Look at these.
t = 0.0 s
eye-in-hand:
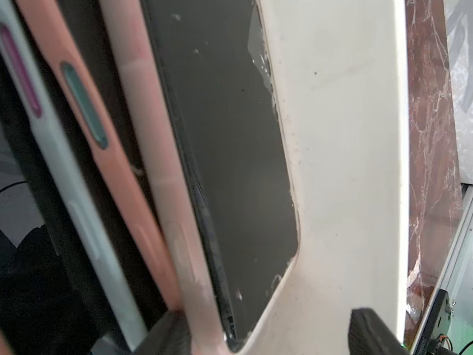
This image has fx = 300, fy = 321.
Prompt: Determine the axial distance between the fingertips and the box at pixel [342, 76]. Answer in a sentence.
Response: The forward distance from the fingertips along the tool axis to the box at pixel [342, 76] is 7 centimeters.

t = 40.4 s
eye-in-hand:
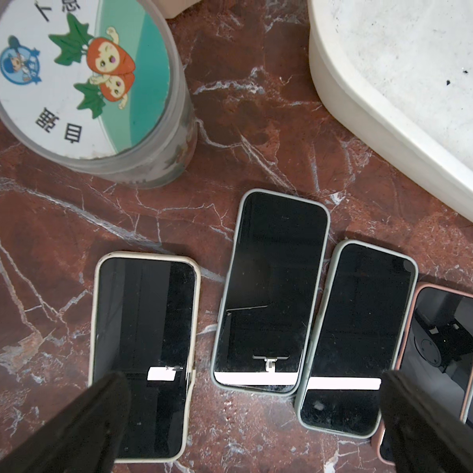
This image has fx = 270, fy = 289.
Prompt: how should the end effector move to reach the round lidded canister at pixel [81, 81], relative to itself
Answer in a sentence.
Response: I can touch the round lidded canister at pixel [81, 81] with my fingertips by moving 8 centimeters left, 9 centimeters up and 7 centimeters forward.

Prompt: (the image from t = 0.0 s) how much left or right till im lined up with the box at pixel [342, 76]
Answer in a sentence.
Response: Laterally, the box at pixel [342, 76] lies away from the gripper tips by 3 centimeters right.

